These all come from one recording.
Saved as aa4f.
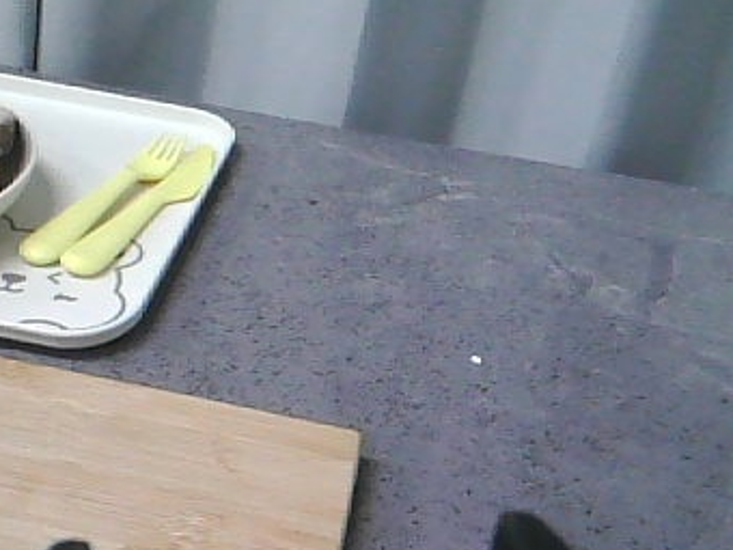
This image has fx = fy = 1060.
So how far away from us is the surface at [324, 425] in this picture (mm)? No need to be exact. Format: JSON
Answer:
{"estimate_mm": 420}
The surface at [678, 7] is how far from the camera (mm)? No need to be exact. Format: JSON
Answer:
{"estimate_mm": 703}
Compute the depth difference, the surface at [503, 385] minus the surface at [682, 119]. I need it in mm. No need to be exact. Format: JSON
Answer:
{"estimate_mm": -254}
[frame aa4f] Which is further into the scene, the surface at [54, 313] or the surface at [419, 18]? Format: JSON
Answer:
{"estimate": "surface at [419, 18]"}
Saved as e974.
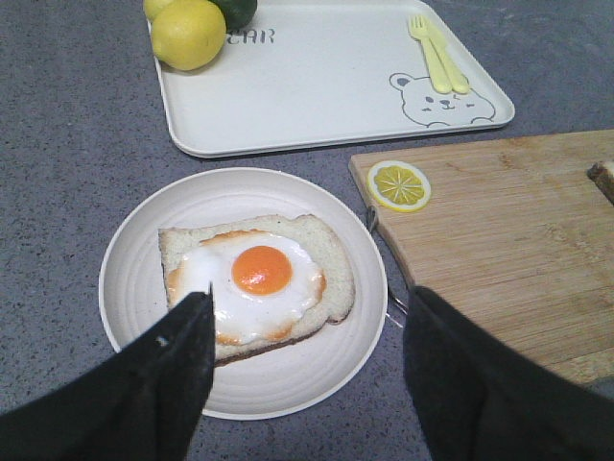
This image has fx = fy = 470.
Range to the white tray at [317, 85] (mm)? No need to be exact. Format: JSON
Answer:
{"estimate_mm": 525}
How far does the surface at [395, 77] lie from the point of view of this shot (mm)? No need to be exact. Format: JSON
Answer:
{"estimate_mm": 556}
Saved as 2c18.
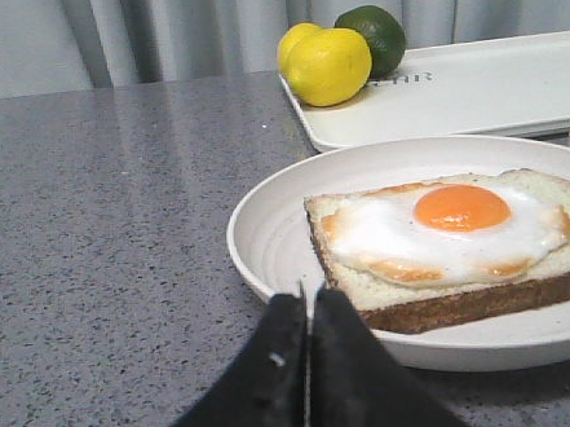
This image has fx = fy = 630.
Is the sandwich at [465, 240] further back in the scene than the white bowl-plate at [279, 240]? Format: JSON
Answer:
{"estimate": false}
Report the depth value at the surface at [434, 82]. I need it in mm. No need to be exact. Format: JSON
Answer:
{"estimate_mm": 583}
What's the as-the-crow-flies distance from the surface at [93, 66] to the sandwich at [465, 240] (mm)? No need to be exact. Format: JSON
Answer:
{"estimate_mm": 549}
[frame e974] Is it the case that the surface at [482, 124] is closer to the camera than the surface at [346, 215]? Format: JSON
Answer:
{"estimate": false}
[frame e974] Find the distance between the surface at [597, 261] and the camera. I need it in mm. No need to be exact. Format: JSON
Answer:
{"estimate_mm": 408}
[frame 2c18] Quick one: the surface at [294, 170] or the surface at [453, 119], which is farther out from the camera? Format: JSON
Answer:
{"estimate": "surface at [453, 119]"}
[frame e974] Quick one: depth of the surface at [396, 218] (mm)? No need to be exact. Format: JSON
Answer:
{"estimate_mm": 399}
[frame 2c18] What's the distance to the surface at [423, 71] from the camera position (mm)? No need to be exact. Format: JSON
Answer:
{"estimate_mm": 618}
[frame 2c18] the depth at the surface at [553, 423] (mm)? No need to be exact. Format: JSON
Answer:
{"estimate_mm": 203}
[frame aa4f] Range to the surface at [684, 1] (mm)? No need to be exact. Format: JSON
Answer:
{"estimate_mm": 702}
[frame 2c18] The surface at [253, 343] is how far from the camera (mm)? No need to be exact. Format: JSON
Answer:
{"estimate_mm": 99}
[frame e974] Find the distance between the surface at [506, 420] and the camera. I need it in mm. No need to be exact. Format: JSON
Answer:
{"estimate_mm": 72}
